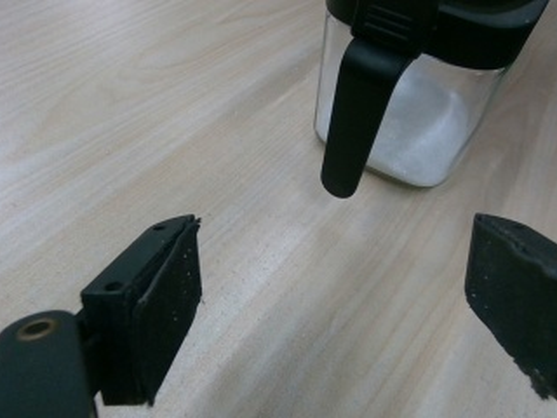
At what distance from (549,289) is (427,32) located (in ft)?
0.273

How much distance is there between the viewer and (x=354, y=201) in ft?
0.572

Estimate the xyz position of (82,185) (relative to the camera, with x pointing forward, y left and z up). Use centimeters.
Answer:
(17.7, 8.8, 1.1)

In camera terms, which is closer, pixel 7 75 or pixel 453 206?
pixel 453 206

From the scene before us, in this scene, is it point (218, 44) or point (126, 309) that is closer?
point (126, 309)

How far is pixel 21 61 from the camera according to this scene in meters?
0.231

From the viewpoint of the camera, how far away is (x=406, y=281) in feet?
0.493

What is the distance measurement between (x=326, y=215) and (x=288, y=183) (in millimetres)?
25

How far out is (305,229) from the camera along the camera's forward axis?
0.541ft

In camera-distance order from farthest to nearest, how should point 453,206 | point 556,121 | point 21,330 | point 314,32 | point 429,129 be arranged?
point 314,32, point 556,121, point 453,206, point 429,129, point 21,330

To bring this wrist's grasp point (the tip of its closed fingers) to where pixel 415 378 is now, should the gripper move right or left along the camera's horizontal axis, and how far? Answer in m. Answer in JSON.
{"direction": "right", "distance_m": 0.030}

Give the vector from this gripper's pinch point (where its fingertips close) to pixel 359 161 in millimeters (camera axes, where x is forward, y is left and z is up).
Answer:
(26, -12, 25)

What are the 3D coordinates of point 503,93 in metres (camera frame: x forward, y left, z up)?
(0.226, -0.141, 0.073)

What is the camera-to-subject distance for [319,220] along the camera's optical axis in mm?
167

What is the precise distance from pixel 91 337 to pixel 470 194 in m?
0.170

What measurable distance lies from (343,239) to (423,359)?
5.6cm

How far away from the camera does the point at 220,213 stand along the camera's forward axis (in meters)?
0.169

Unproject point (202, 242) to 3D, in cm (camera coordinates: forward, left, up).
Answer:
(16.0, 3.1, -1.4)

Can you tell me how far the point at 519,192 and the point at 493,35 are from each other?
0.309 ft

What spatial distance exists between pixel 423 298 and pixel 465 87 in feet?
0.269

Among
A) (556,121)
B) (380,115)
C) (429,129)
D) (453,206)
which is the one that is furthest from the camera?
(556,121)

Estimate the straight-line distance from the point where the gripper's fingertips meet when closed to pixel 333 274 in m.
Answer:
0.044

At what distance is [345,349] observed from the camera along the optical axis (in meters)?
0.134

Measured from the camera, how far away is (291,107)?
0.213 metres

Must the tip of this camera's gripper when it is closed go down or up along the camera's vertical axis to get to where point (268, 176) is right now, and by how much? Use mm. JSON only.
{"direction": "up", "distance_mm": 23}

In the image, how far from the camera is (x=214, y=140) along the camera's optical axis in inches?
7.72

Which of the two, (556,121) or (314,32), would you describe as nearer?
(556,121)
